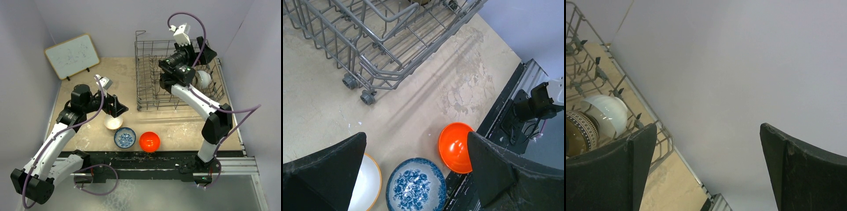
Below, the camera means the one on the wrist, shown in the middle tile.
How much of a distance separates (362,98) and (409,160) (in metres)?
0.170

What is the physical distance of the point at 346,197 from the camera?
11.0cm

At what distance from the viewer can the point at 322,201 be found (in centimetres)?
8.4

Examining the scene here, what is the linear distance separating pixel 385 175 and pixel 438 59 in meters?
0.354

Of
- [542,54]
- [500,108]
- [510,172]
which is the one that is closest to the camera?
[510,172]

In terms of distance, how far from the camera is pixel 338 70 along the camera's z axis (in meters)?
0.389

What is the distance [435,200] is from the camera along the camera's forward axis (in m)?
0.342

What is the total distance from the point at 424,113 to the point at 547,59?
581 millimetres

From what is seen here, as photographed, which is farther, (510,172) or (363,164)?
(363,164)

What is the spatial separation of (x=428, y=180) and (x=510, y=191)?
0.315 meters

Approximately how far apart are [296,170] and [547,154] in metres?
0.673

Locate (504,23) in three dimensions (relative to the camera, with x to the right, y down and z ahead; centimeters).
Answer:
(31.9, -33.6, 68.5)

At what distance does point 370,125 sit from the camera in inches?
14.84

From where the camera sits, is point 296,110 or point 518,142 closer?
point 296,110

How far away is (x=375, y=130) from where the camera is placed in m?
0.377

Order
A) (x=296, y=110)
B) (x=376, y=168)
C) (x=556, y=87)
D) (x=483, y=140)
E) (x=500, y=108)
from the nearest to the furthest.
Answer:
(x=483, y=140) < (x=376, y=168) < (x=296, y=110) < (x=556, y=87) < (x=500, y=108)

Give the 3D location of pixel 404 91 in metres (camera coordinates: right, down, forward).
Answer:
(-0.054, -0.040, 0.437)

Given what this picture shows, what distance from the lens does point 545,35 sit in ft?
2.066

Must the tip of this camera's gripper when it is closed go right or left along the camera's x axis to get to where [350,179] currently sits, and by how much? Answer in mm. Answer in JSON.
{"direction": "left", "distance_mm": 44}

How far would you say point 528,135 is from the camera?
0.546 meters

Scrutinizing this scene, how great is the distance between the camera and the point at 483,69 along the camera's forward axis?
58.1 centimetres

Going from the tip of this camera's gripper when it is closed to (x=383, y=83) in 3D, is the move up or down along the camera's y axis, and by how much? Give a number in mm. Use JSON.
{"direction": "up", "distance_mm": 81}

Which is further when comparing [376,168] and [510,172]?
[376,168]

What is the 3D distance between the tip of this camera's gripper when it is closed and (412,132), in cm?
26.5

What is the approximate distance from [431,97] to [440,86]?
0.153ft

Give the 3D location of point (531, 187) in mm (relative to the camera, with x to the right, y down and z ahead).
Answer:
(38, 29, 60)

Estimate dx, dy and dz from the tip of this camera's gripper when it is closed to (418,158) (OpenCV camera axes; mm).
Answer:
(-6, 76, 186)
